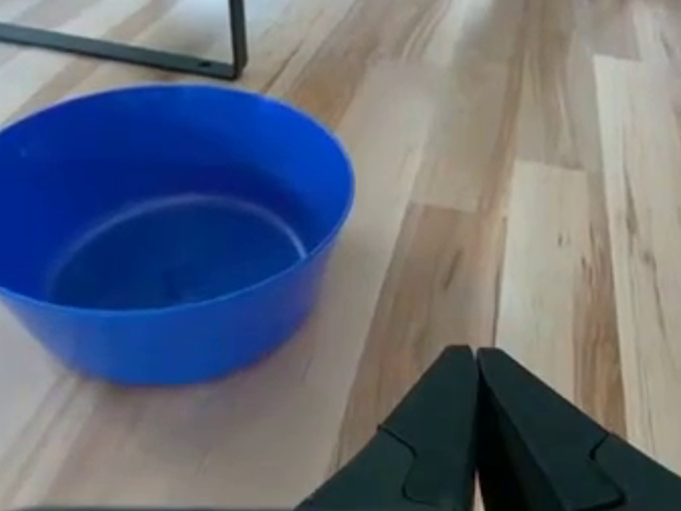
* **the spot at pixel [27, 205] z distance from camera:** 22.9 cm
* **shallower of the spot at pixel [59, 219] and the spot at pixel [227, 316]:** The spot at pixel [227, 316]
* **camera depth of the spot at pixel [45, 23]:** 38.9 cm
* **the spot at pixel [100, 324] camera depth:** 16.8 cm
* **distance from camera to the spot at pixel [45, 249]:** 23.6 cm
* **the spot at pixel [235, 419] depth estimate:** 19.5 cm
